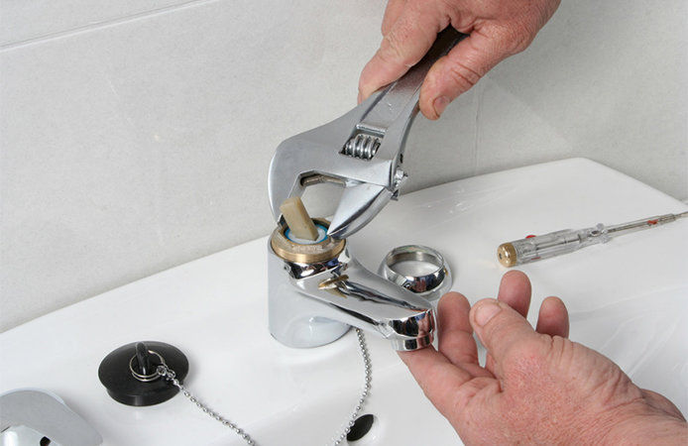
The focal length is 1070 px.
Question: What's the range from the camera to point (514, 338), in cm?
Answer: Roughly 54.4 centimetres

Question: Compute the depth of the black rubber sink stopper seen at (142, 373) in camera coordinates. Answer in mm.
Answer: Roughly 589 millimetres

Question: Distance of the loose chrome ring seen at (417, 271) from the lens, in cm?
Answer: Roughly 66.0 centimetres

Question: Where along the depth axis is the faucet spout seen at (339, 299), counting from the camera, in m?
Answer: Roughly 0.575 metres

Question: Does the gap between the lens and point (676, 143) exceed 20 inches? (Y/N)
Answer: Y

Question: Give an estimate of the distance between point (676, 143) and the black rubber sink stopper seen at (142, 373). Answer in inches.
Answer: Roughly 18.2 inches

